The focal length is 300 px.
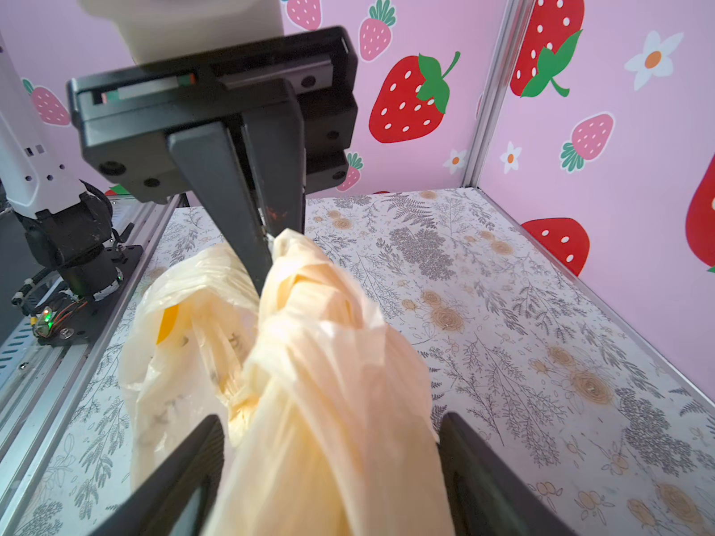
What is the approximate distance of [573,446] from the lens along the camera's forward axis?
333mm

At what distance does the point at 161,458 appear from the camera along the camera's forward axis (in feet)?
0.565

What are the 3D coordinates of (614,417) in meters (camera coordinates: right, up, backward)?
(0.281, -0.154, -0.360)

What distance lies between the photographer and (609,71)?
485mm

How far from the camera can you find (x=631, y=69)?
457 mm

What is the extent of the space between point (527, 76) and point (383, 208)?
1.225 ft

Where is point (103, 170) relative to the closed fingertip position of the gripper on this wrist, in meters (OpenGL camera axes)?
(-0.078, 0.080, 0.000)

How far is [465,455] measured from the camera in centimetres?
8.0

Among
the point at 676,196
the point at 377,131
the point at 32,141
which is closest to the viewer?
the point at 32,141

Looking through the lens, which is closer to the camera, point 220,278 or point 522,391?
point 220,278

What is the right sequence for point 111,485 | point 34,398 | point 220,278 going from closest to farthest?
point 220,278 < point 111,485 < point 34,398

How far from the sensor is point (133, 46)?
0.087 metres

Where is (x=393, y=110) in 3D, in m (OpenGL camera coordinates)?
(0.078, 0.336, -0.685)

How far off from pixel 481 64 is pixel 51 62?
2.799ft

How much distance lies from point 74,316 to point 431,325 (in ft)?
1.649

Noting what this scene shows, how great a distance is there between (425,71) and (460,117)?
0.140 m

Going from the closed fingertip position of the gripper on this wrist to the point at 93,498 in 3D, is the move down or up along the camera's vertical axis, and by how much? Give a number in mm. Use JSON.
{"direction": "down", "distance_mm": 149}

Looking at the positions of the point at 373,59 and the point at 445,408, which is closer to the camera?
the point at 445,408

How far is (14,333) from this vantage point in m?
0.368

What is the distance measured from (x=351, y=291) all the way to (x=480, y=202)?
2.308 feet

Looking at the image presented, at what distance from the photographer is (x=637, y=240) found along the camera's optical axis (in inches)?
18.51

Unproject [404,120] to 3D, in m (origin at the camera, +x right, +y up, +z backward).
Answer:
(0.107, 0.323, -0.703)

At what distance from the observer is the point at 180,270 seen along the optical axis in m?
0.135

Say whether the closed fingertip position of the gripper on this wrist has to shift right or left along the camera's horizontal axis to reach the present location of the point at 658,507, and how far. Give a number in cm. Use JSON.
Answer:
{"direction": "right", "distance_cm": 27.9}

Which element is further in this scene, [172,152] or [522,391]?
[522,391]

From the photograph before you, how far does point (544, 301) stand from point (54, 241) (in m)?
0.682

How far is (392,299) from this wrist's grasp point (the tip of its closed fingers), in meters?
0.379
